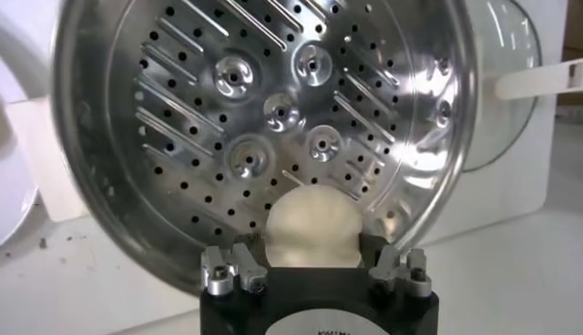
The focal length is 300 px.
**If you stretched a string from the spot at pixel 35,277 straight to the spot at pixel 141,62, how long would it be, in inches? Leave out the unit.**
13.5

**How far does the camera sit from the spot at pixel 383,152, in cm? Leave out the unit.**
31.4

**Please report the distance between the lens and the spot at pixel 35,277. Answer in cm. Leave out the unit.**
38.6

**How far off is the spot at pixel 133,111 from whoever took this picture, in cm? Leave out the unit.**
24.2

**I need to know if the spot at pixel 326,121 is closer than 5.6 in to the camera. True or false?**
false

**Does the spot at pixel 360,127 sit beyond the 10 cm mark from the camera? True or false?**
true

